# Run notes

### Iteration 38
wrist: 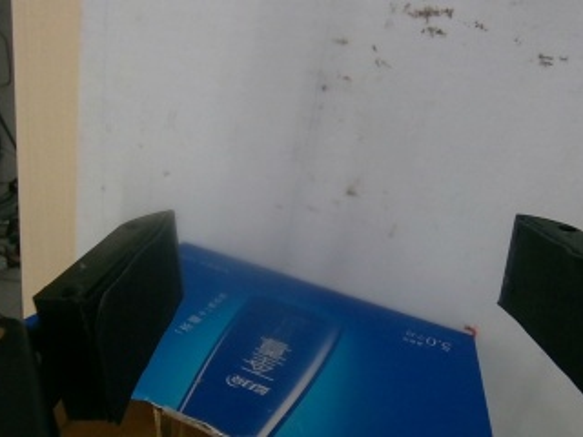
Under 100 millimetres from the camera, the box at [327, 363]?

No.


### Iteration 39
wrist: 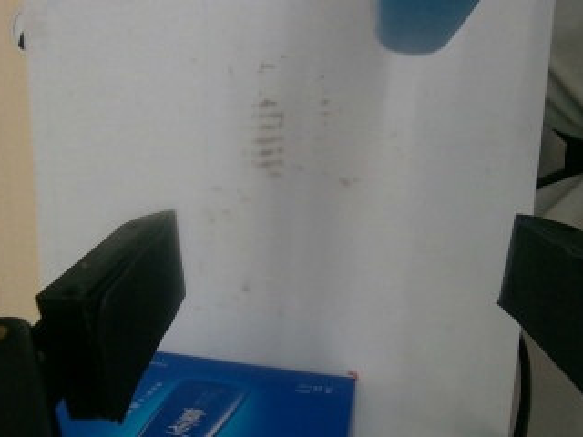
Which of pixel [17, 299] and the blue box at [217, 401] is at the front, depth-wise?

The blue box at [217, 401] is closer to the camera.

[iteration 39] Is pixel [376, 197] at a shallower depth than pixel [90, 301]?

No.

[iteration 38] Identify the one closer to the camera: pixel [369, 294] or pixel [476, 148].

Should be pixel [476, 148].


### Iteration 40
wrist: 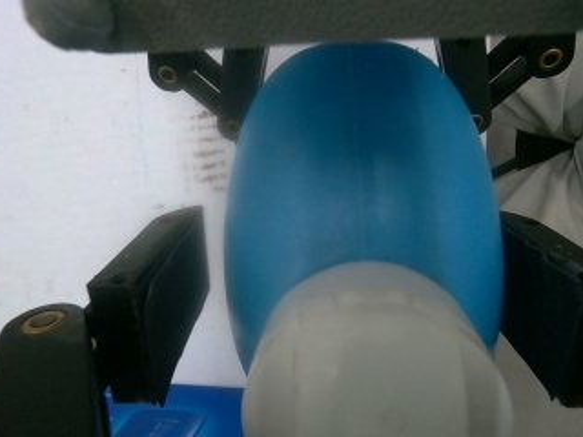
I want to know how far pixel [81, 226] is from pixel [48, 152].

About 77 millimetres apart.

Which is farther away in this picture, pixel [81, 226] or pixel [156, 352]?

Pixel [81, 226], it's more distant.

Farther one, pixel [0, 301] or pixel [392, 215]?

My answer is pixel [0, 301].

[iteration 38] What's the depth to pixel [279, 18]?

Approximately 273 millimetres.

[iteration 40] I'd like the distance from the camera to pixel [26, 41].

Estimated at 367 millimetres.


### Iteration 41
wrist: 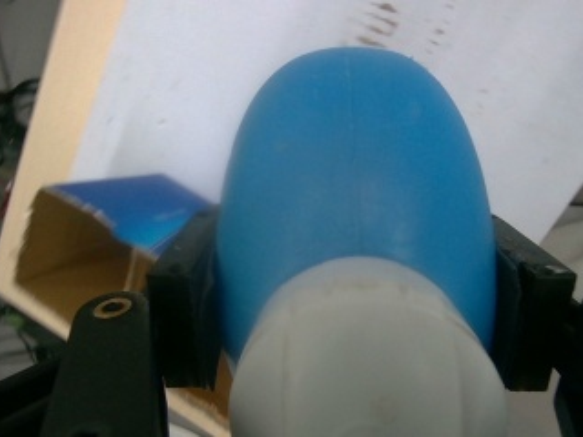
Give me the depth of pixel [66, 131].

It's about 502 millimetres away.

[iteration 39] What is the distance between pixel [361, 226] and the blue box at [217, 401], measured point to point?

Straight line: 197 millimetres.

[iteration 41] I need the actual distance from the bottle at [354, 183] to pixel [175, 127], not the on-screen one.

Around 410 millimetres.

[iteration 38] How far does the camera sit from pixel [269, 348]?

Maybe 225 millimetres.

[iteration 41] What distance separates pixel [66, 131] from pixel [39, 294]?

246 millimetres

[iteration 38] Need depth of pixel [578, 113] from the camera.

The camera is 233 millimetres from pixel [578, 113].

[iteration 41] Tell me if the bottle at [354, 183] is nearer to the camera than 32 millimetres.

No.

